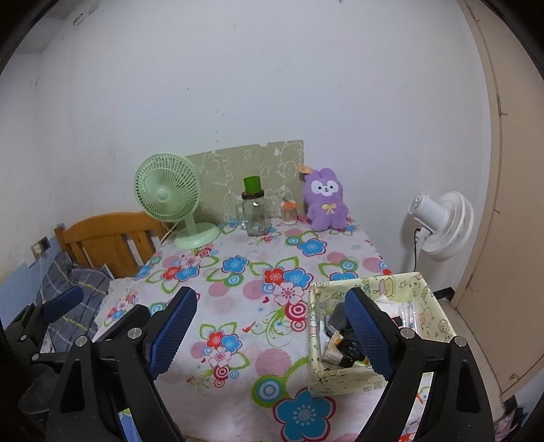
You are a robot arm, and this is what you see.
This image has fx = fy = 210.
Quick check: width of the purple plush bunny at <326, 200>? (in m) 0.126
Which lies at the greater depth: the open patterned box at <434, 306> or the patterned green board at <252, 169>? patterned green board
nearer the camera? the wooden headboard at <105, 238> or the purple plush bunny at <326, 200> purple plush bunny
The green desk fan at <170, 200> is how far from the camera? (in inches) 21.1
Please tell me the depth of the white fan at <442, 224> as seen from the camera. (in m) 0.577
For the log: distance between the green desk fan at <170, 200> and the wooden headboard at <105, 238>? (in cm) 63.5
